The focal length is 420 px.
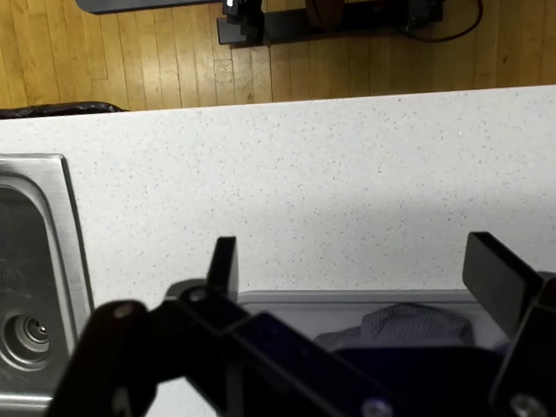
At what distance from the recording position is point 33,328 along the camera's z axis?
2.515 ft

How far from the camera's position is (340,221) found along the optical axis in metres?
0.47

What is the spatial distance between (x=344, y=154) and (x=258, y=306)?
8.03 inches

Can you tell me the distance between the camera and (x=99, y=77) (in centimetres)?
134.8

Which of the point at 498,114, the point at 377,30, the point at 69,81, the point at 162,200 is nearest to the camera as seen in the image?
the point at 498,114

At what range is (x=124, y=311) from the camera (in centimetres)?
10.6

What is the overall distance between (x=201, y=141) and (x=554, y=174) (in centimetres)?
36.9

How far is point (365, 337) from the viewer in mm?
464

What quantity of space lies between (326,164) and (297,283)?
0.14 meters

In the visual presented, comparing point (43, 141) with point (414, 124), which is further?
point (43, 141)

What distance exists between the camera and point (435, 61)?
48.26 inches

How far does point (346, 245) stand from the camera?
476mm

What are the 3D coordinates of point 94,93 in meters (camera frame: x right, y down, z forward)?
(-0.596, -0.374, 1.362)

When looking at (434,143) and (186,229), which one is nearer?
(434,143)

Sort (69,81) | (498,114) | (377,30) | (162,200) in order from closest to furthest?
(498,114), (162,200), (377,30), (69,81)

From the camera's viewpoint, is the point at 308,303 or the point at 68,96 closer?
the point at 308,303

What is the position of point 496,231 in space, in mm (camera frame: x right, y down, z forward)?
(232, 24, 452)

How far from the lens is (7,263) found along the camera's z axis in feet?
2.25

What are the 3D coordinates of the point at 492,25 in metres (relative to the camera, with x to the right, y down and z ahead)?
(0.598, -0.513, 1.186)

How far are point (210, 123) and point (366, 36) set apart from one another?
931 millimetres

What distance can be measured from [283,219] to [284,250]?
0.04 m

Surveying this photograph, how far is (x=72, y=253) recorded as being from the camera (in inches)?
20.45

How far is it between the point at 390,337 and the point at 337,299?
6.8 centimetres
